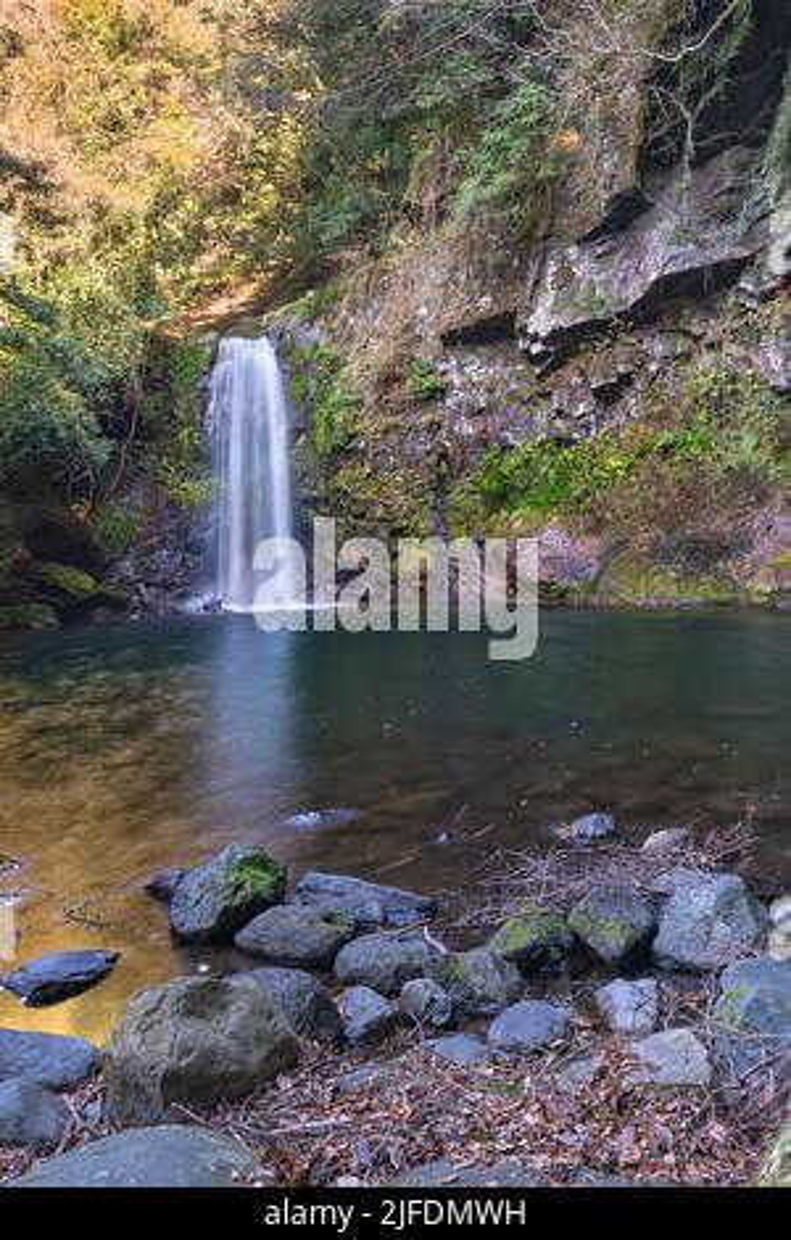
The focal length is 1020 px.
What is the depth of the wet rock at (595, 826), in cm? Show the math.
Opposite edges: (570, 835), (615, 821)
Real size ≈ 26.1 cm
Size in the image = √((615 - 570)² + (835 - 821)²) = 47 px
Distance from the camera = focal length · real size / size in the image = 1020 · 26.1 / 47 = 566.4 cm
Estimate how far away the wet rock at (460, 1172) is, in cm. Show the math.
Opposite edges: (394, 1179), (547, 1179)
Real size ≈ 34.5 cm
Size in the image = 547 - 394 = 153 px
Distance from the camera = focal length · real size / size in the image = 1020 · 34.5 / 153 = 230.0 cm
